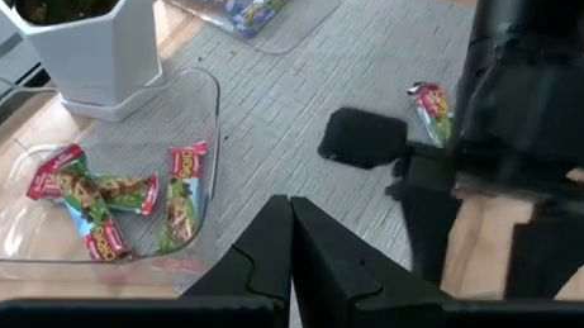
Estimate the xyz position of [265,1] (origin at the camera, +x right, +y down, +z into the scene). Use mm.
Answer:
(-37, -222, 551)

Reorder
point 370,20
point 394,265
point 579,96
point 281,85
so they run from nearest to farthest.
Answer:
point 394,265 → point 579,96 → point 281,85 → point 370,20

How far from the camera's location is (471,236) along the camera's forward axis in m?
0.397

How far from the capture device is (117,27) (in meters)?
0.360

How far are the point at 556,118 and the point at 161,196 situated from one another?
33.9cm

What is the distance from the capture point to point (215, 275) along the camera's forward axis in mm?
65

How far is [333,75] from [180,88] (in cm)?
18.8

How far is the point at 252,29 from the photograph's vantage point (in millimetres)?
534

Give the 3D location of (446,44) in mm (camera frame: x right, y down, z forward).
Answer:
(195, -152, 533)

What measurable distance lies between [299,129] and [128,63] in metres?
0.196

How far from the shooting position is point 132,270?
14.47 inches

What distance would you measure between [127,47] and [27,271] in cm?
23.6

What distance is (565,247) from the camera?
0.691 ft

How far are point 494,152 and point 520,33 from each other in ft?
0.205

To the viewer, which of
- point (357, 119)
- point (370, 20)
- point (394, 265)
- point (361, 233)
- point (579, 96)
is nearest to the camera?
point (394, 265)

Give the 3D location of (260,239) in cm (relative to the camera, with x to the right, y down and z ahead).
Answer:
(-0.6, 1.4, 7.9)

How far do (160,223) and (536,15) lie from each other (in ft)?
1.099

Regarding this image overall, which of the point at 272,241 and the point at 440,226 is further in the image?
the point at 440,226

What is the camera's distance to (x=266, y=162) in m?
0.435

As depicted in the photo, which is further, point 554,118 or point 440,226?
point 440,226

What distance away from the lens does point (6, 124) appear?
458 millimetres

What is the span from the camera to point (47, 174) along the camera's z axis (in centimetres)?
38.8
